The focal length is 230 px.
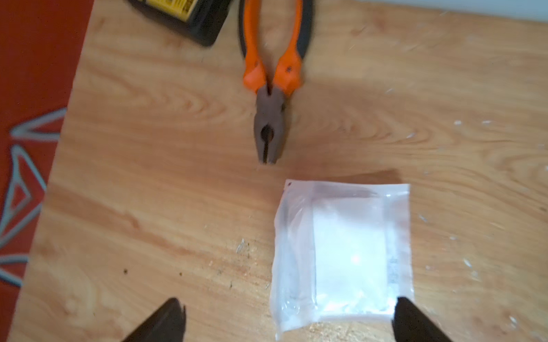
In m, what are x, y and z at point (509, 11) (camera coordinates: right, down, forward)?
(0.162, -0.103, 0.152)

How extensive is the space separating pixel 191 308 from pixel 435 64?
27.1 cm

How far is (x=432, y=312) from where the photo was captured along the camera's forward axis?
0.15 metres

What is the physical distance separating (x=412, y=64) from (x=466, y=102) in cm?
4.7

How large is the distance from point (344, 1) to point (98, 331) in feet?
1.16

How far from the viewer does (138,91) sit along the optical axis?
23.8 centimetres

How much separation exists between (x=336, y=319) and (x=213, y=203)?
0.432 feet

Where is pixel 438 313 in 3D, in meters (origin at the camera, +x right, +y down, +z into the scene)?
(0.117, 0.095, 0.154)

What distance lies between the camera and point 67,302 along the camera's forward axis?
235 millimetres

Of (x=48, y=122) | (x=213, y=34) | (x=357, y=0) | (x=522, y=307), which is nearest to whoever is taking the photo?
(x=522, y=307)

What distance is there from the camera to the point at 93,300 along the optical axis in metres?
0.23

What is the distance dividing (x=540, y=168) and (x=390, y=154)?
0.10 m

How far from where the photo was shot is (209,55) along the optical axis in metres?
0.22

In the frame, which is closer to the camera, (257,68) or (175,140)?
(257,68)

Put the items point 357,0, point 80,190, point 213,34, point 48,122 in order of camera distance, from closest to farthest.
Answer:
1. point 357,0
2. point 213,34
3. point 80,190
4. point 48,122

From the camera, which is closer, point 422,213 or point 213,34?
point 422,213

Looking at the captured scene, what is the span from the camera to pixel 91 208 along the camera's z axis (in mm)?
239

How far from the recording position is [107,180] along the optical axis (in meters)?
0.24

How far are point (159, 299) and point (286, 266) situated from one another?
13.0cm

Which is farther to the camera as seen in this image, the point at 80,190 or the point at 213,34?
the point at 80,190

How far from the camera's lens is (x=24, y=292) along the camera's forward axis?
0.823ft

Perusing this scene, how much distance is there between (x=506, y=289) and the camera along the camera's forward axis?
14.5 cm

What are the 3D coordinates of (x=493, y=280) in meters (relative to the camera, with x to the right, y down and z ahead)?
(0.151, 0.071, 0.148)
